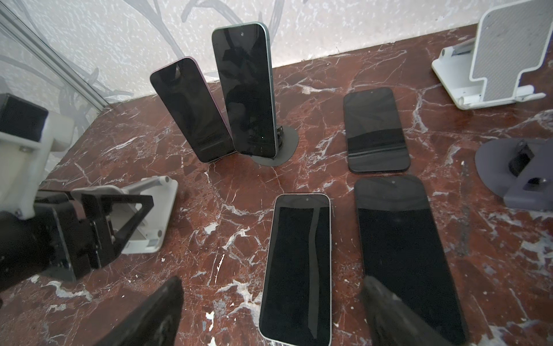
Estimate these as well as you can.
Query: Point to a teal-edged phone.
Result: (x=245, y=89)
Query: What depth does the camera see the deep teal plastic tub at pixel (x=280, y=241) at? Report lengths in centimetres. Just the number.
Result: Can't see any deep teal plastic tub
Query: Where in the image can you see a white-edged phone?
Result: (x=299, y=263)
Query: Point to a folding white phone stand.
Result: (x=157, y=215)
